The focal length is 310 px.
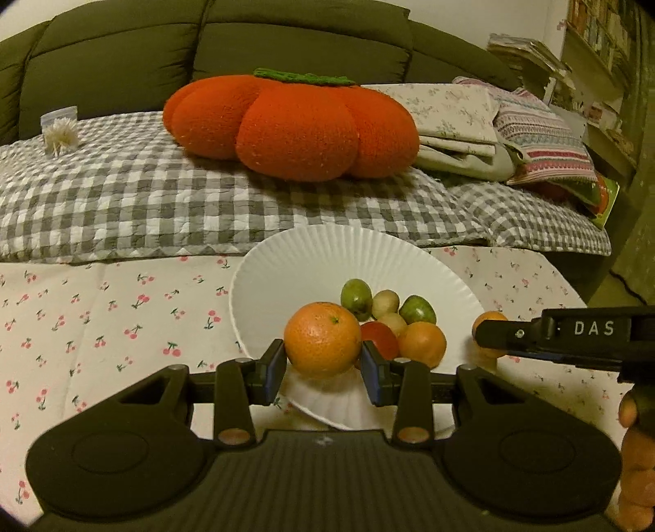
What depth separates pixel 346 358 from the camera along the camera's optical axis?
138mm

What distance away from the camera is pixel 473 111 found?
0.50m

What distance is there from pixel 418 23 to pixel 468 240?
33.02 inches

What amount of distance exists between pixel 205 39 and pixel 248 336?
794 millimetres

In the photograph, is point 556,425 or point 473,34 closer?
point 556,425

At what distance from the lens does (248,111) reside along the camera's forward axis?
0.871ft

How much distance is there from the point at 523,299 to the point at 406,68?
71.8 cm

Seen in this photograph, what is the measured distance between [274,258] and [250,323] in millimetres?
72

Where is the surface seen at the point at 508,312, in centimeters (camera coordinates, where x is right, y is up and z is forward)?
(20.9, -4.3, 29.9)

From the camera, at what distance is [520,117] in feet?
1.66

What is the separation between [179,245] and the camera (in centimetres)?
26.9

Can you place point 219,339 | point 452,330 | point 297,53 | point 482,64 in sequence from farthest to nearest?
point 482,64, point 297,53, point 452,330, point 219,339

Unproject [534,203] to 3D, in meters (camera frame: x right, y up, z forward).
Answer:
(0.420, 0.142, 0.489)

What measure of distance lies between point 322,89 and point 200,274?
0.25m

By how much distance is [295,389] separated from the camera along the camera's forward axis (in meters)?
0.16

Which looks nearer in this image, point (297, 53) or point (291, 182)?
point (291, 182)

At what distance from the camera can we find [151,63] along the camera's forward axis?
1.721ft

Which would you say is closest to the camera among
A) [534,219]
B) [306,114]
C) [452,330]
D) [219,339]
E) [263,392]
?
[263,392]

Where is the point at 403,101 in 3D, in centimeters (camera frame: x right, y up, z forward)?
(16.9, 37.0, 56.1)

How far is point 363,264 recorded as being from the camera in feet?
0.93

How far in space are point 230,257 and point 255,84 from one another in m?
0.20

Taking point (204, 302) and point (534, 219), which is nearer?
point (204, 302)

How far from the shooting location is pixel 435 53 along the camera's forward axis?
699mm
